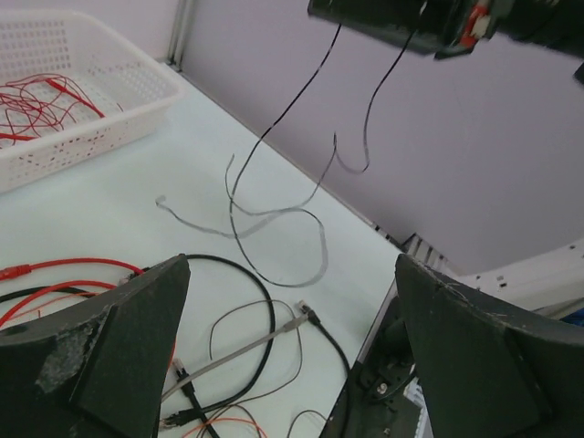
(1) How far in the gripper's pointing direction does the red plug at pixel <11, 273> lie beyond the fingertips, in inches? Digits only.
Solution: 5.1
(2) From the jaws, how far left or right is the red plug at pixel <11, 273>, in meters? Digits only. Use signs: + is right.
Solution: -0.318
